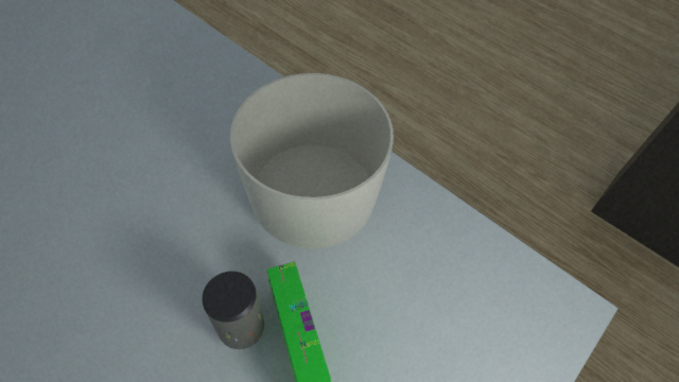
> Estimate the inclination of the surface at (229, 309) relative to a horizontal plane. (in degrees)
0 degrees.
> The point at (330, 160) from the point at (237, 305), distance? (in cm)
34.7cm.
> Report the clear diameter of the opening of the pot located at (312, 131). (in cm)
22.1cm.
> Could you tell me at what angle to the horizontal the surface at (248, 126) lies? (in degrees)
87 degrees.
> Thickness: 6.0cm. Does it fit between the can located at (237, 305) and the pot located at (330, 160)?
Yes.
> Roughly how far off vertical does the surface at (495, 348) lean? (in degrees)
90 degrees.
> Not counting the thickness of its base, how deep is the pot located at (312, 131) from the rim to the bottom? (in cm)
15.7cm.
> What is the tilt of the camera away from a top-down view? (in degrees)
33 degrees.
